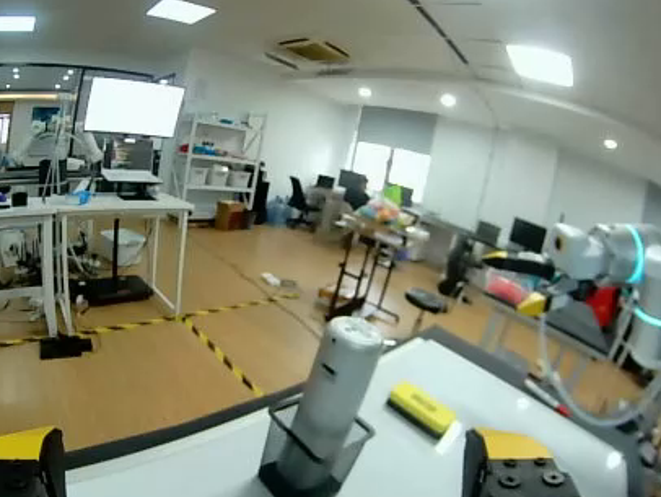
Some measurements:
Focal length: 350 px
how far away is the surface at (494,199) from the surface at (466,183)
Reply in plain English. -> Estimated: 0.51 m.
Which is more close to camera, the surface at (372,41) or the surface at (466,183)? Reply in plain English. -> The surface at (372,41), I think.
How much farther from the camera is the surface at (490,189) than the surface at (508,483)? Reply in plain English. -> It's 4.75 m farther away.
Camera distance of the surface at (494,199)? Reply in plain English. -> The camera is 4.80 m from the surface at (494,199).
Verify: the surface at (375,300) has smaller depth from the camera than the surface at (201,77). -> yes
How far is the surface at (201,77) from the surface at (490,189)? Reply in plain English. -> My estimate is 4.50 m.
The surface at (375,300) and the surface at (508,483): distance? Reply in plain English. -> They're about 3.20 m apart.
